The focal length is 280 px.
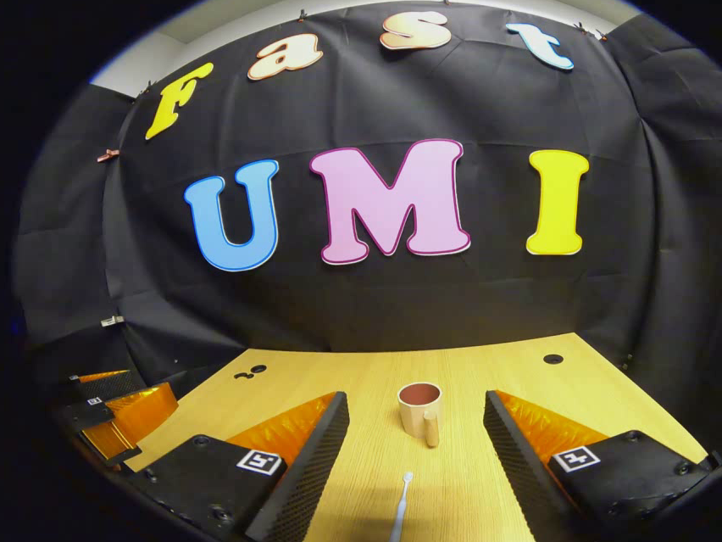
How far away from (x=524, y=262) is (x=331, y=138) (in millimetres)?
576

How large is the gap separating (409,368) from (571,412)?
415 mm

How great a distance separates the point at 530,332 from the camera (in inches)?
25.40

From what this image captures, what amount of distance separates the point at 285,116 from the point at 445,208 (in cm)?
47.3

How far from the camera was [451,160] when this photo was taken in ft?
1.781

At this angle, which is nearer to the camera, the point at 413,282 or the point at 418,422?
the point at 418,422

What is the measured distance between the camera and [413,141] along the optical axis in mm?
542

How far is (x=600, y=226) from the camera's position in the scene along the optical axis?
0.499 meters

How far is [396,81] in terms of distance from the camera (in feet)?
1.634

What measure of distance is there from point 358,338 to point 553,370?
0.525 meters

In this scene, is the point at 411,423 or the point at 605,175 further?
the point at 605,175

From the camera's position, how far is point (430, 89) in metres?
0.493

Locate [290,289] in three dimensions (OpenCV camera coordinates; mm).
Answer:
(-191, 55, 715)

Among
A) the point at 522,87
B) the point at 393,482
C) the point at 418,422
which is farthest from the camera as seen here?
the point at 522,87

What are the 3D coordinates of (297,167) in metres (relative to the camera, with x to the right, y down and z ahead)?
(-0.159, -0.273, 0.591)

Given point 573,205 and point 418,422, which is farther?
point 573,205

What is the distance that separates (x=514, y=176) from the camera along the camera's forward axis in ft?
1.722

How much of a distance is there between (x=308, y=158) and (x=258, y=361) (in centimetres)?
69.2

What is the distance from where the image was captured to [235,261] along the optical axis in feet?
2.240

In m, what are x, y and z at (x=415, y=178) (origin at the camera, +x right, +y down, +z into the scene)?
(0.114, -0.234, 0.567)

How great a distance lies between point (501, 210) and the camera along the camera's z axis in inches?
21.99

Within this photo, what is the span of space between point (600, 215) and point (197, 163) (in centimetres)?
110.7

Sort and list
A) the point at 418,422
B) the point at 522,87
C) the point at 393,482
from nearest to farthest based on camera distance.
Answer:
the point at 393,482
the point at 418,422
the point at 522,87
